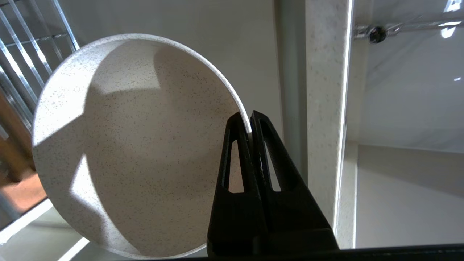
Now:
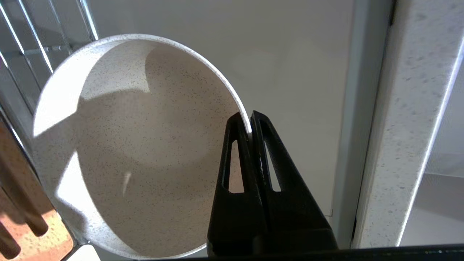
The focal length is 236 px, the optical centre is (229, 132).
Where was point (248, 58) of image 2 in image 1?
[197, 41]
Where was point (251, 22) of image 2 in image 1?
[194, 11]
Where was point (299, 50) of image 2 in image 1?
[233, 31]
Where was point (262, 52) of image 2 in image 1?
[207, 35]
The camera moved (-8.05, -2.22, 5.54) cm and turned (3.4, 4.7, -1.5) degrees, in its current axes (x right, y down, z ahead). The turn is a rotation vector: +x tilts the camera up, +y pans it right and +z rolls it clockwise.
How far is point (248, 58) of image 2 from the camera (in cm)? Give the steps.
Same point in image 1: (197, 41)
Lens distortion: small
Corrected for the turn = (197, 41) rotated by (-3.4, -4.7, 1.5) degrees = (180, 55)
Parallax in x = 180 - 248 = -68 px
Pixels from centre = 180 - 229 = -49 px
Depth = (focal length * move right - pixels from centre * move ahead) / parallax = (236 * (-8.05) - (-49) * 5.54) / (-68) = (-1899.8 - (-271.46)) / (-68) = -1628.34 / (-68) = 23.9 cm
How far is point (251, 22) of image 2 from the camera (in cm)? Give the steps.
Same point in image 1: (194, 11)
Lens distortion: small
Corrected for the turn = (194, 11) rotated by (-3.4, -4.7, 1.5) degrees = (178, 25)
Parallax in x = 178 - 251 = -73 px
Pixels from centre = 178 - 229 = -51 px
Depth = (focal length * move right - pixels from centre * move ahead) / parallax = (236 * (-8.05) - (-51) * 5.54) / (-73) = (-1899.8 - (-282.54)) / (-73) = -1617.26 / (-73) = 22.2 cm
